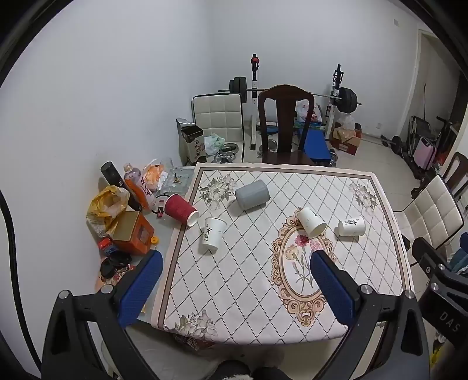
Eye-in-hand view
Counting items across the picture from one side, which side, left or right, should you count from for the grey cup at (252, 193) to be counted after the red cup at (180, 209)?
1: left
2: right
1
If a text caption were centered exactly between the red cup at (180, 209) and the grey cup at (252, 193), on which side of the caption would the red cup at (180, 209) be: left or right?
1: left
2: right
1
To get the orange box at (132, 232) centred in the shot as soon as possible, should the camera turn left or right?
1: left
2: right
1
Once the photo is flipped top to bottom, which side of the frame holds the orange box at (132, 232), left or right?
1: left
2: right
1
